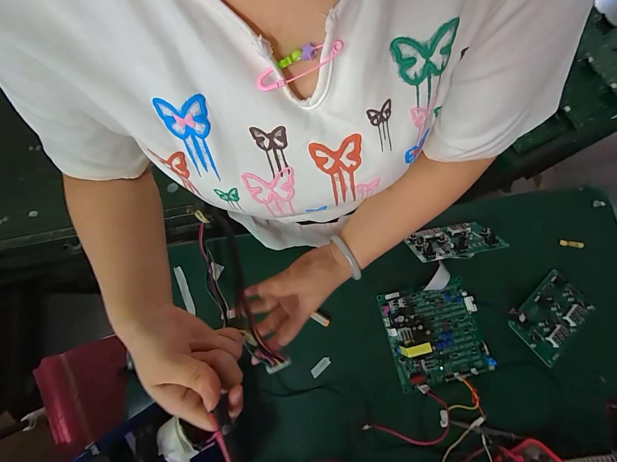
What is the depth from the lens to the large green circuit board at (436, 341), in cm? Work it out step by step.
Opposite edges: (422, 288), (450, 381)
Physical size across the line of sight ≈ 17.9 cm
Apparent size = sqrt((450 - 422)^2 + (381 - 288)^2) = 97 px
Focal length ≈ 280 px
Depth = focal length * physical size / apparent size = 280 * 17.9 / 97 = 51.7 cm
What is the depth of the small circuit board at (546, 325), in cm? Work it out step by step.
Opposite edges: (526, 344), (580, 291)
Physical size across the line of sight ≈ 14.4 cm
Apparent size = sqrt((580 - 526)^2 + (344 - 291)^2) = 76 px
Depth = focal length * physical size / apparent size = 280 * 14.4 / 76 = 53.1 cm
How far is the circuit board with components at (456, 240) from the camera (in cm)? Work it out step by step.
Opposite edges: (410, 249), (496, 235)
Physical size across the line of sight ≈ 17.1 cm
Apparent size = sqrt((496 - 410)^2 + (249 - 235)^2) = 87 px
Depth = focal length * physical size / apparent size = 280 * 17.1 / 87 = 55.0 cm
